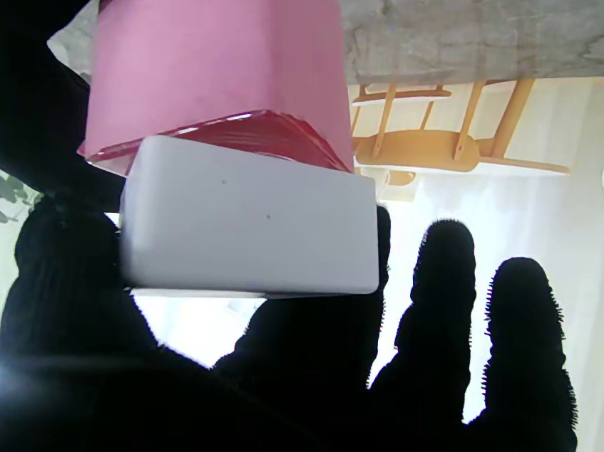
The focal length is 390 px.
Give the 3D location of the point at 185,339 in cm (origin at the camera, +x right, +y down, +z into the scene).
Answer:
(-19.5, 19.2, 66.6)

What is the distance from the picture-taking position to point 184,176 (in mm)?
77

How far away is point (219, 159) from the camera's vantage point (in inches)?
3.18

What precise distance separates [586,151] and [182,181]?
462 millimetres

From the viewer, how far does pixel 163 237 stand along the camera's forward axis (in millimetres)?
74

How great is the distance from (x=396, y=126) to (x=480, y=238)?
20.5 centimetres

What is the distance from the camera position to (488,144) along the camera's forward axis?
1.500 feet

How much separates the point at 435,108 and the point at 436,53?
0.100 metres

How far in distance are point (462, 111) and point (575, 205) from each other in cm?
18.0

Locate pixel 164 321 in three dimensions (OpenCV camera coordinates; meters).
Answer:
(-0.246, 0.171, 0.711)

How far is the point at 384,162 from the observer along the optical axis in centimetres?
53.3

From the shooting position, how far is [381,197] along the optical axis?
520 millimetres

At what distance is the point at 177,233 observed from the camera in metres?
0.076

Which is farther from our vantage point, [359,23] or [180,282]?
[359,23]

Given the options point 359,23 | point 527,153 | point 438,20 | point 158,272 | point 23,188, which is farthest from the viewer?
point 23,188

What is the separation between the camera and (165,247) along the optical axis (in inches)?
2.92

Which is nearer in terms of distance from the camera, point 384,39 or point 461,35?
point 461,35
